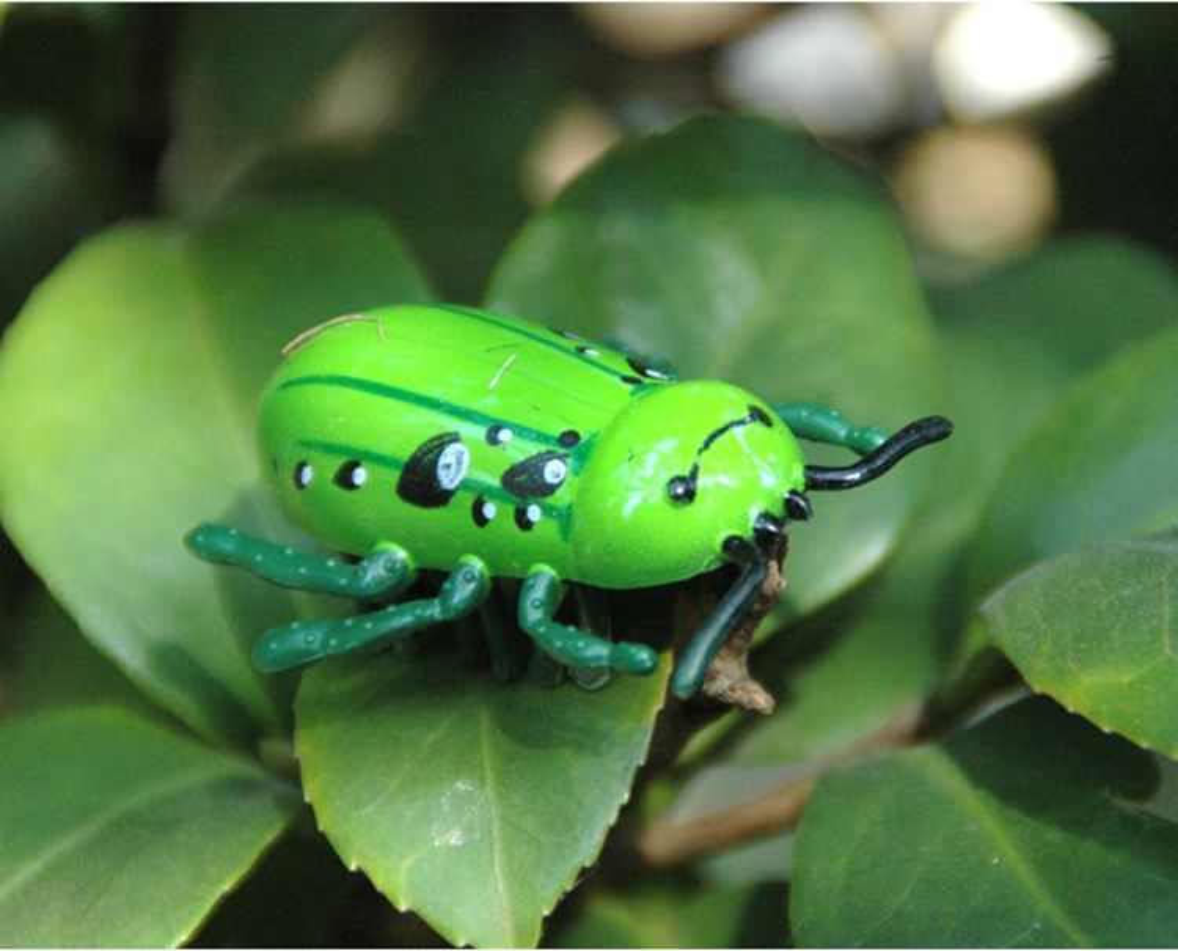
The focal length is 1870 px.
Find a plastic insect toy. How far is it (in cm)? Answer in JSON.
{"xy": [525, 481], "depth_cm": 15.2}
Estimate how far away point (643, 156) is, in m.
0.201
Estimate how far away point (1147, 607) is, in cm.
15.5
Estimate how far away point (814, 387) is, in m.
0.191
